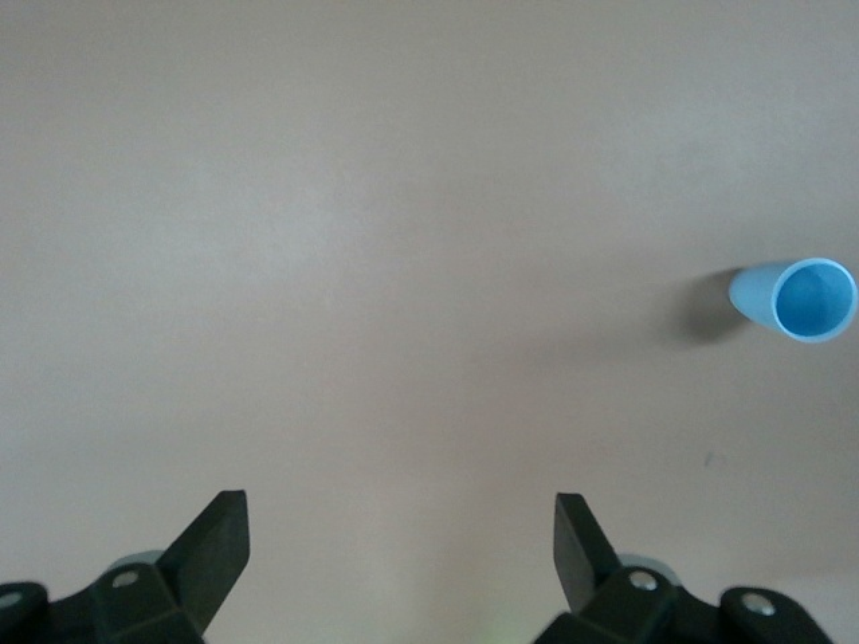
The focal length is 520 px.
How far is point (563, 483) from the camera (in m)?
0.63
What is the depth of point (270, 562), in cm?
66.0
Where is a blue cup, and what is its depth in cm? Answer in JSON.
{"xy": [803, 298], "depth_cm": 53.7}
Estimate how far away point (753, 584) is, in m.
0.64
